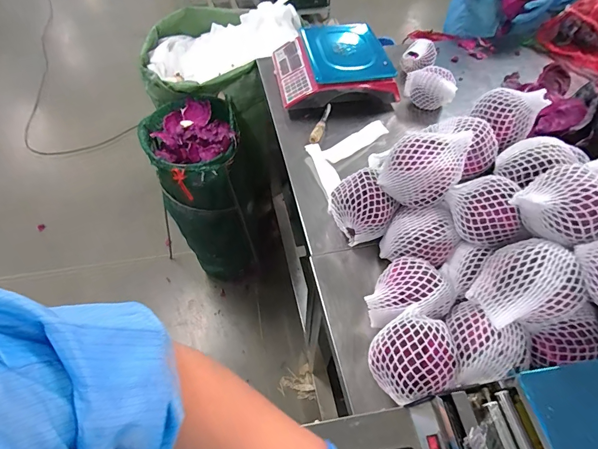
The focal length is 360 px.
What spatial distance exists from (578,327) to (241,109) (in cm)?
112.8

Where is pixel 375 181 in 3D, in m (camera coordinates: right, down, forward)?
(0.142, -0.079, 0.673)

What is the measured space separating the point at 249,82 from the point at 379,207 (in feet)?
2.619

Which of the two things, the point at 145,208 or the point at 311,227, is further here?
the point at 145,208

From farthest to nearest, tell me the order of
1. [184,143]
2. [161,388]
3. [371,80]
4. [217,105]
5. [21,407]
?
[217,105], [184,143], [371,80], [161,388], [21,407]

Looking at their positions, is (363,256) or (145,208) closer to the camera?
(363,256)

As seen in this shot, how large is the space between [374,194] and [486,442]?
0.403 m

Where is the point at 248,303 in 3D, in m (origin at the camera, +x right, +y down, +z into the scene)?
(-0.207, 0.326, 1.486)

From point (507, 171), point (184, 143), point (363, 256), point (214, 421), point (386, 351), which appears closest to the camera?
point (214, 421)

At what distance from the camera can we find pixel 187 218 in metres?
1.252

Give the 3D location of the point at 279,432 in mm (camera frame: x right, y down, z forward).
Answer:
(-17, 181, 314)

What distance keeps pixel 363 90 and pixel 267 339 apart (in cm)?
96.9

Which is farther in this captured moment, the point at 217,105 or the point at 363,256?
the point at 217,105

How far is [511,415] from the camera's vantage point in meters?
0.413

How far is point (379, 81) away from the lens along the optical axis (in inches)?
38.23

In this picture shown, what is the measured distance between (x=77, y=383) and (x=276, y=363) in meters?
1.219

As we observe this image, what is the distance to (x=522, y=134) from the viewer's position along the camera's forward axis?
2.367 ft

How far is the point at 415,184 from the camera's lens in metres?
0.614

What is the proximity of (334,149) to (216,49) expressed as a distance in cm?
73.4

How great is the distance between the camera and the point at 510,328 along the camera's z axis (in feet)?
1.691

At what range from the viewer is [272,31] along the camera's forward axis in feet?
4.301

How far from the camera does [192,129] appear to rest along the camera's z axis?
3.934 feet

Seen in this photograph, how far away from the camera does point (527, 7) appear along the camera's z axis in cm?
117.9
